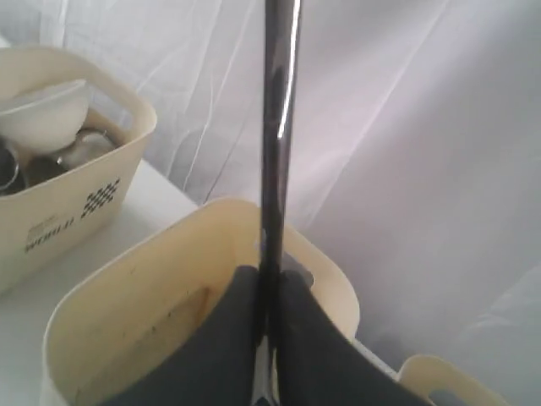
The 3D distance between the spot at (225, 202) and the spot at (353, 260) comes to 25 centimetres.
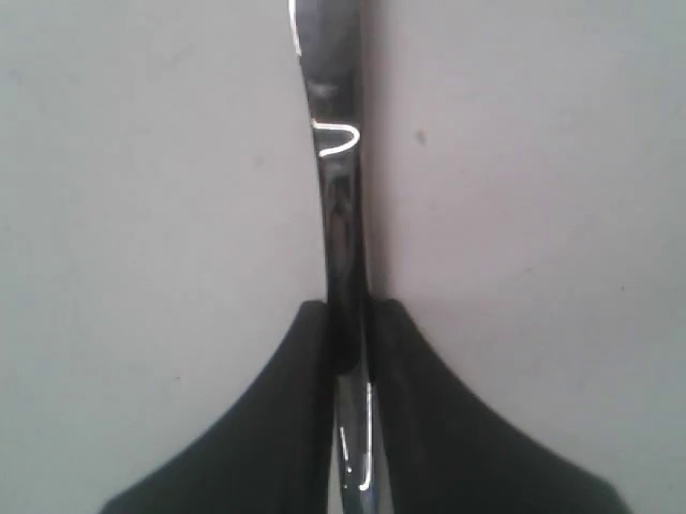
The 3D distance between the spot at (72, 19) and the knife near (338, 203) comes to 7 centimetres.
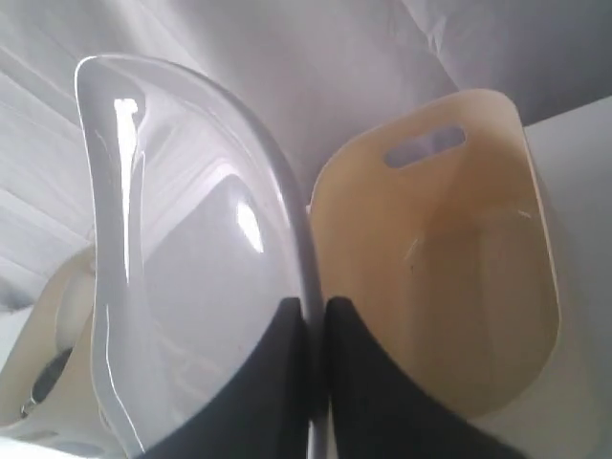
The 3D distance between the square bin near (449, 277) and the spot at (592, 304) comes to 12 centimetres.
